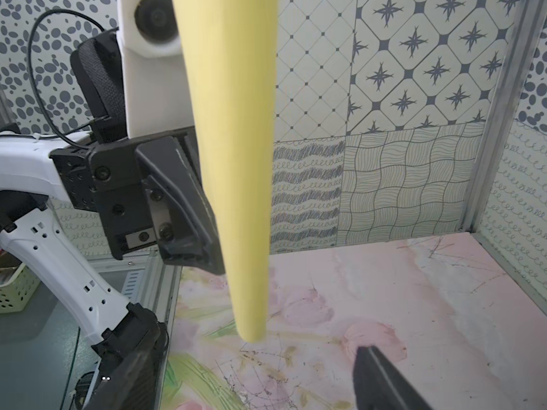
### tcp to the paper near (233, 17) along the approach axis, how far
12 millimeters from the fingertips.

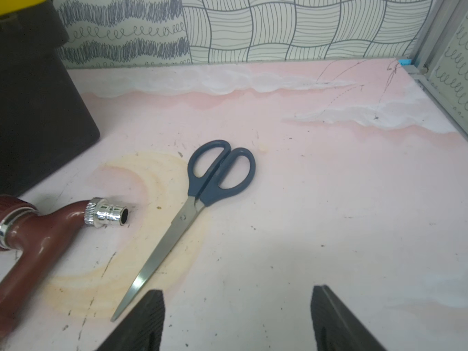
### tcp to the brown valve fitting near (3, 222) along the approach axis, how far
72 millimeters from the fingertips.

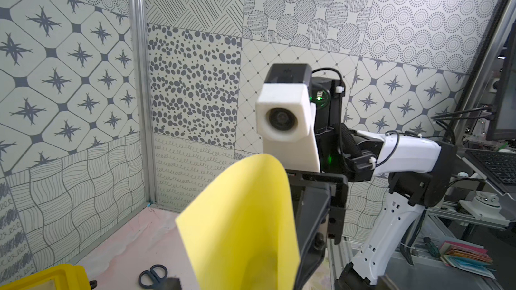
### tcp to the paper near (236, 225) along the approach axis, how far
24 millimeters from the fingertips.

